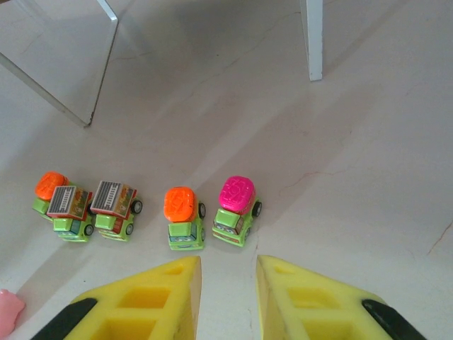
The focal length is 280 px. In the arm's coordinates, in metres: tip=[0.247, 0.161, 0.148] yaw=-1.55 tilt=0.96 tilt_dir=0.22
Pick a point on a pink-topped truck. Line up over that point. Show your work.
Pink-topped truck: at (241, 205)
Spot straight below the gripper: (277, 291)
Error right in the image ≈ -0.020 m
Error up in the image ≈ 0.058 m
Image right, in the arm's axes = (cos(yaw), sin(yaw)) = (cos(-1.55), sin(-1.55)) = (0.021, -1.000)
Image up, in the arm's axes = (-sin(yaw), cos(yaw)) = (1.000, 0.021)
Move = error right × image right + error up × image up = -0.020 × (0.021, -1.000) + 0.058 × (1.000, 0.021) = (0.058, 0.021) m
New position = tip + move = (0.247, 0.161) + (0.058, 0.021) = (0.305, 0.182) m
Distance to move = √(0.058² + 0.021²) = 0.062 m
Lined up already (within 0.02 m)? 0.062 ≥ 0.02, so no
